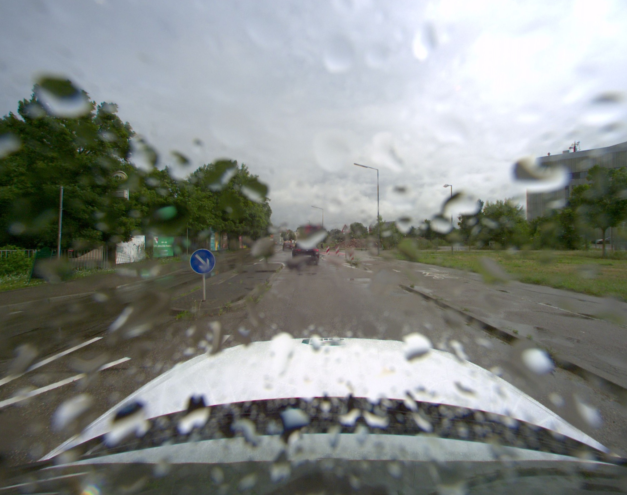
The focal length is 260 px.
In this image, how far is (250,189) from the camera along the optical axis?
37.4 meters

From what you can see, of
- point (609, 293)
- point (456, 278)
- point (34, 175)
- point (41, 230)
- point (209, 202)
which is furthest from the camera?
point (209, 202)

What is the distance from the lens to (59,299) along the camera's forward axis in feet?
24.8

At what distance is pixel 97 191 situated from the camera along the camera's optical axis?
41.8 feet

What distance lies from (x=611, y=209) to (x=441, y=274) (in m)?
18.6

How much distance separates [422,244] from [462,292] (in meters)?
40.2

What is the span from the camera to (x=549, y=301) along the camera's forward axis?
18.5ft

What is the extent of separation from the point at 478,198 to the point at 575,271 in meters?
24.1

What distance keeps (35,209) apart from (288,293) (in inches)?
489

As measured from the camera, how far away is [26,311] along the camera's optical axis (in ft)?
22.1

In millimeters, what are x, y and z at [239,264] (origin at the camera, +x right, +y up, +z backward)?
(-1841, -411, -6489)

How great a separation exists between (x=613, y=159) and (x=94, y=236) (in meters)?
103

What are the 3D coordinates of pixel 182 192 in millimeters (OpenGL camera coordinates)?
(-11073, 4606, -22064)

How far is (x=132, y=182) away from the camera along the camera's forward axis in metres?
14.8

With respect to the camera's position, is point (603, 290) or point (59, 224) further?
point (59, 224)

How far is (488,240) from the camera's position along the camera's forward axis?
43.2 metres

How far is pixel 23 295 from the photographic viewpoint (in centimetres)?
796

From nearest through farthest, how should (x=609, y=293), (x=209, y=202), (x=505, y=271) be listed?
1. (x=609, y=293)
2. (x=505, y=271)
3. (x=209, y=202)

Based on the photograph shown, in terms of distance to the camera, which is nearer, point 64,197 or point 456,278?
point 456,278

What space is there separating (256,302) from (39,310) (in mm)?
5407

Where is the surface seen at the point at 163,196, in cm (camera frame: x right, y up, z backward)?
(-1143, 384, -1995)

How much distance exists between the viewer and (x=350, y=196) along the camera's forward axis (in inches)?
902

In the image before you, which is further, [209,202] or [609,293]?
[209,202]
